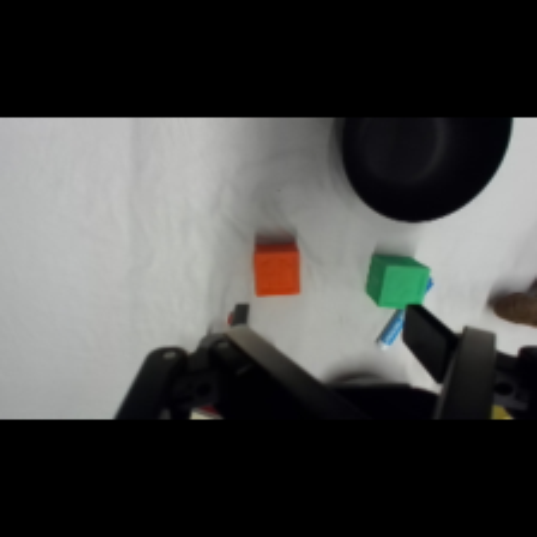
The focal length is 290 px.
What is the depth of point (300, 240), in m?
0.394
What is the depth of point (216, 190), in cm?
37.2
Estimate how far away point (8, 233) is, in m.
0.384
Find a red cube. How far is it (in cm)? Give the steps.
Location: (276, 267)
Endpoints: (255, 269), (298, 269)
Apparent size = 298 - 255 = 43 px
Real size ≈ 5.3 cm
Depth = focal length * real size / apparent size = 290 * 5.3 / 43 = 35.7 cm
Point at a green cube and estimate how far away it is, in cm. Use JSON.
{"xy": [396, 279], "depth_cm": 36.1}
